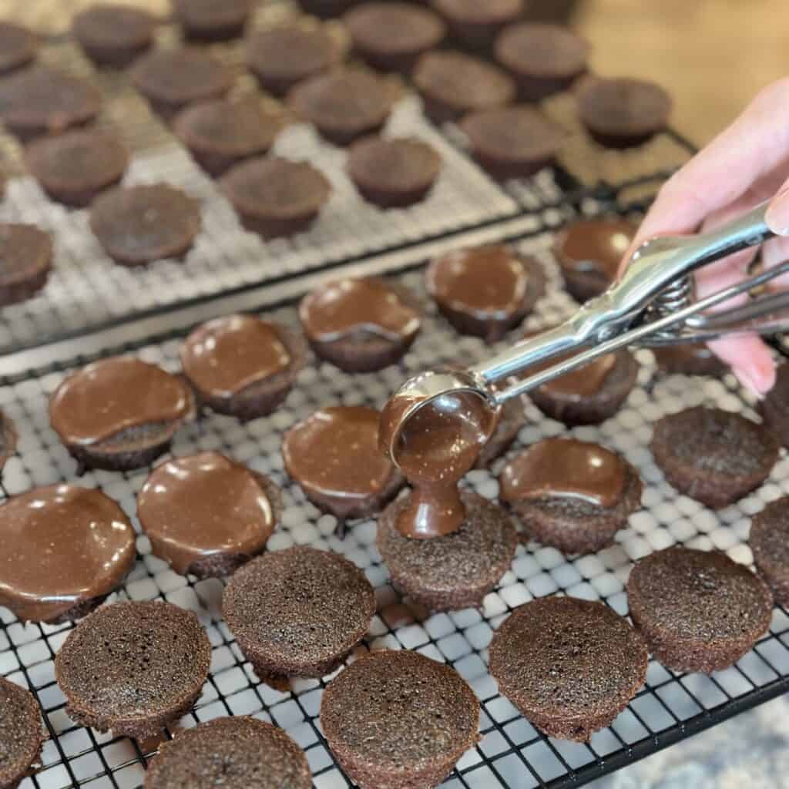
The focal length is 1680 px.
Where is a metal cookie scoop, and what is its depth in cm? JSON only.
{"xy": [614, 322], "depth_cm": 50.3}
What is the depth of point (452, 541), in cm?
52.6
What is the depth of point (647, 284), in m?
0.507
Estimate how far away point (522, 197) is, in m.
0.727
